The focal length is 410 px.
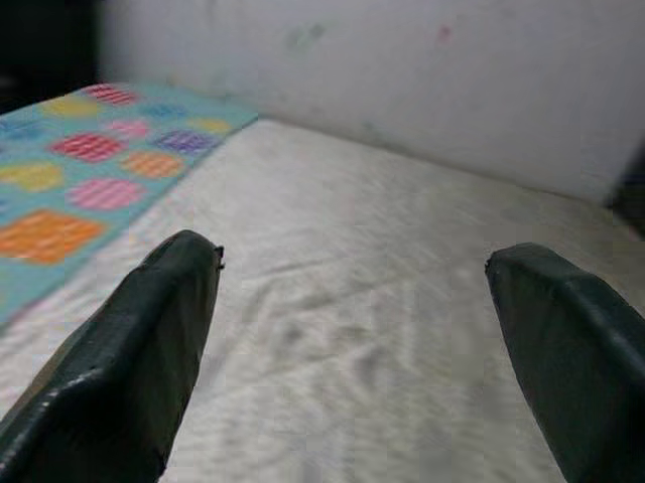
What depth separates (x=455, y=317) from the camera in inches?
27.68

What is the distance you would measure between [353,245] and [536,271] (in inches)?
29.50

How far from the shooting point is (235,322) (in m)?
0.585

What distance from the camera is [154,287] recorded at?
0.229ft

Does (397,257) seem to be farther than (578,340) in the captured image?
Yes

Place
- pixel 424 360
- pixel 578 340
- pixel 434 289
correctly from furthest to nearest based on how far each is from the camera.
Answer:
pixel 434 289
pixel 424 360
pixel 578 340

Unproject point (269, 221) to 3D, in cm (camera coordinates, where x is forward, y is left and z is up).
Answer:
(84.0, 11.1, 3.2)

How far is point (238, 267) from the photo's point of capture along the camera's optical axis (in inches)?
27.34

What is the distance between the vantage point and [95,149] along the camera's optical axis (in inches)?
37.14

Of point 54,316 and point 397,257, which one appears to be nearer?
point 54,316

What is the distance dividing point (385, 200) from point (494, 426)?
619 mm

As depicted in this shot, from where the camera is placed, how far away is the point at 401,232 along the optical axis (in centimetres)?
91.5

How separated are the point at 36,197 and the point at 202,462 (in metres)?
0.602

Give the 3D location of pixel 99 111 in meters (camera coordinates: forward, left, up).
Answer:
(1.116, 0.612, 0.345)

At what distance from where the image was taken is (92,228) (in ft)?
2.311

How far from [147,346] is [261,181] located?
0.947 meters

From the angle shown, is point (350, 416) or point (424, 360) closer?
point (350, 416)

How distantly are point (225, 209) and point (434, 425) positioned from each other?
557mm

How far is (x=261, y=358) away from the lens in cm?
54.0

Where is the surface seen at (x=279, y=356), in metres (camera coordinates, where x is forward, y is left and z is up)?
(0.550, 0.059, -0.160)

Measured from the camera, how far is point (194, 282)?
0.082 meters

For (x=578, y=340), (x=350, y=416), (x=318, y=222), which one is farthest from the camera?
(x=318, y=222)

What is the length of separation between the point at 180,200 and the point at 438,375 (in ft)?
1.931
